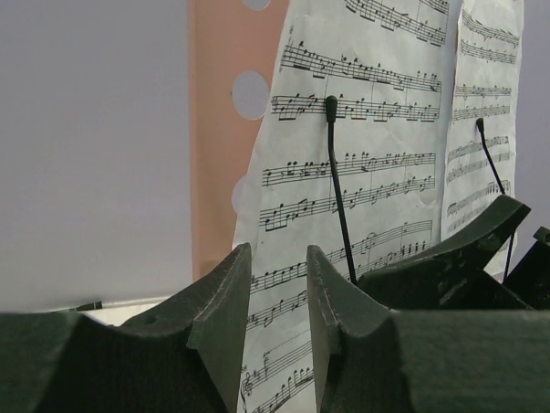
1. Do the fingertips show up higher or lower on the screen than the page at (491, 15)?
Lower
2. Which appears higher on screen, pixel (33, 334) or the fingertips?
The fingertips
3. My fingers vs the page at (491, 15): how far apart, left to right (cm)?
Right by 19.4 centimeters
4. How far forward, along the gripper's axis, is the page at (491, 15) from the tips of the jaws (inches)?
10.8 inches
